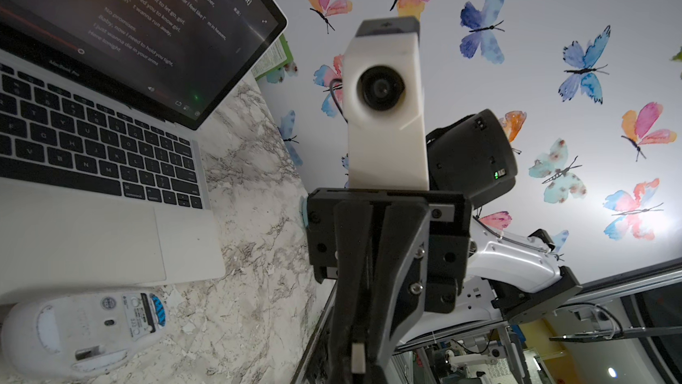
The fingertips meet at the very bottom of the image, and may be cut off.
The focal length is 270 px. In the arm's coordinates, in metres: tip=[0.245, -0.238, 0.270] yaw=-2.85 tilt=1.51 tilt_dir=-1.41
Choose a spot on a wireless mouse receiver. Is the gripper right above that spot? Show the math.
Wireless mouse receiver: at (357, 357)
Spot straight below the gripper: below the image
Offset right in the image: about -0.010 m
Offset up in the image: about 0.000 m
Image right, in the arm's axes = (cos(yaw), sin(yaw)) = (cos(-2.85), sin(-2.85)) = (-0.958, -0.287)
Image up, in the arm's axes = (-sin(yaw), cos(yaw)) = (0.287, -0.958)
Move = offset right * image right + offset up * image up = -0.010 * (-0.958, -0.287) + 0.000 * (0.287, -0.958) = (0.010, 0.003) m
New position = tip + move = (0.245, -0.238) + (0.010, 0.003) = (0.255, -0.235) m
Length of the move = sqrt(0.010^2 + 0.003^2) = 0.010 m
Lined up (within 0.02 m)? 0.010 < 0.02, so yes
